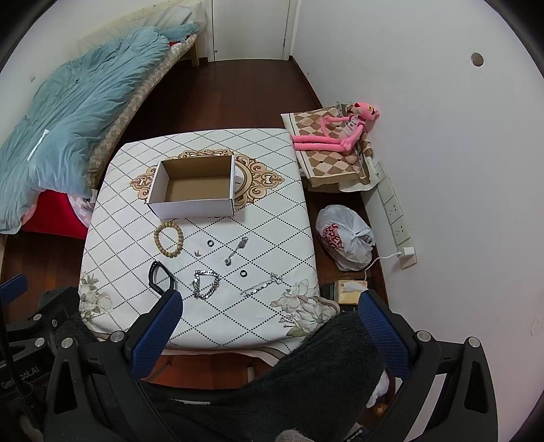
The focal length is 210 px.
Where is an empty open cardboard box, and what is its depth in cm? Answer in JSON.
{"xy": [194, 190], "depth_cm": 46.8}
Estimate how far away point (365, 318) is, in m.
0.096
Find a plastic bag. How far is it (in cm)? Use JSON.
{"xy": [345, 236], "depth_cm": 74.1}
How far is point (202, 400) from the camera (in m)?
0.302
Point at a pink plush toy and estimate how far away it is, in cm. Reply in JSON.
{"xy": [352, 125], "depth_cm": 77.4}
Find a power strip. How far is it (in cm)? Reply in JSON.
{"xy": [396, 211], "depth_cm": 68.3}
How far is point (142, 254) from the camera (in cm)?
39.5
